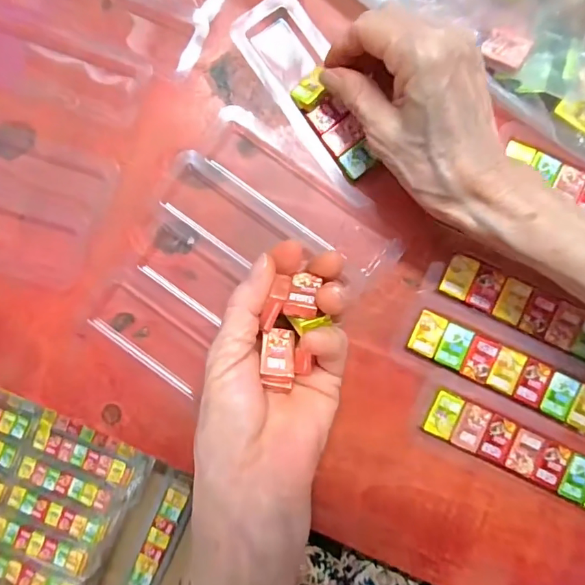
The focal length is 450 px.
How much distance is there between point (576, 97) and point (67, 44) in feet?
1.024

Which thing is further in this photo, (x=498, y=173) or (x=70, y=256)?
(x=70, y=256)

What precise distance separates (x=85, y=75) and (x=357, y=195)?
0.188 meters

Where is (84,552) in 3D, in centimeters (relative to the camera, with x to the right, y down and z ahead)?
(-25.8, 31.8, 56.7)

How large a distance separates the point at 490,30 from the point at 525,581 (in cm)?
32.9

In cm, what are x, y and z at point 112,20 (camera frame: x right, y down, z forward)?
(-11.7, -17.6, 27.7)

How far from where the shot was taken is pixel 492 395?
11.02 inches

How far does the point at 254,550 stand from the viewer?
20.2 centimetres

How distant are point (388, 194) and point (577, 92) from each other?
0.121m

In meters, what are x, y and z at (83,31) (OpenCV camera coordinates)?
(-0.135, -0.168, 0.275)

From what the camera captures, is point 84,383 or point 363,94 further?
point 84,383

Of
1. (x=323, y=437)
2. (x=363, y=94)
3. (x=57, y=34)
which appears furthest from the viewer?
(x=57, y=34)

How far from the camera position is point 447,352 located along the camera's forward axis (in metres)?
0.278

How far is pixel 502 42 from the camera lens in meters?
0.266

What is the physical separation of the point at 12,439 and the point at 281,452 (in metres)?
0.514

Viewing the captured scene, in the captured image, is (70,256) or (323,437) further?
(70,256)

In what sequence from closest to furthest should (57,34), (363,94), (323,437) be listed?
(323,437) → (363,94) → (57,34)

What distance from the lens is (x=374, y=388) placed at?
0.284 m

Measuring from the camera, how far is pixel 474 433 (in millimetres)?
279

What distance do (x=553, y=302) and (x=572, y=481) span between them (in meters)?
0.104

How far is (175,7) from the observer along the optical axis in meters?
0.278

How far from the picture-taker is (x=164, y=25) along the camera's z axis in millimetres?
278

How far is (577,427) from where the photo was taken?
0.928ft
